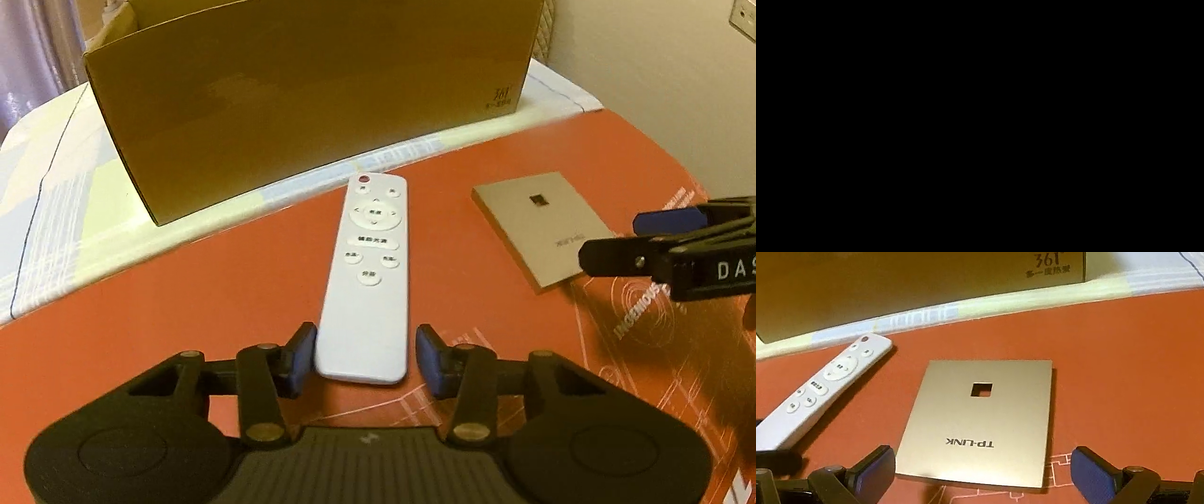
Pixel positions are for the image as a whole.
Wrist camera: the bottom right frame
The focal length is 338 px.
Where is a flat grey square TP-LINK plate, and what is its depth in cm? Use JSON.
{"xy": [984, 419], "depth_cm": 19.4}
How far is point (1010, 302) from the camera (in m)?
0.270
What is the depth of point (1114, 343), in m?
0.224
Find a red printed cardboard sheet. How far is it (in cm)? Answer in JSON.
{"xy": [1164, 374], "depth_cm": 19.8}
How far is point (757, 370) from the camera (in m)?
0.284
